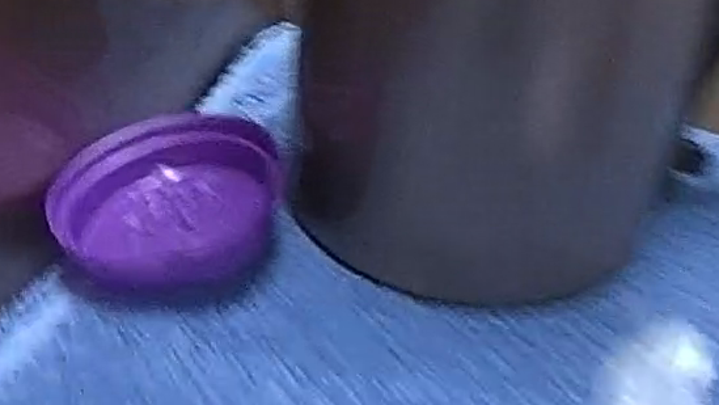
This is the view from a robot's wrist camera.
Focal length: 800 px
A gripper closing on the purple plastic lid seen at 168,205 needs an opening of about 7.9 cm.
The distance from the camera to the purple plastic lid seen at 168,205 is 27.2 cm.
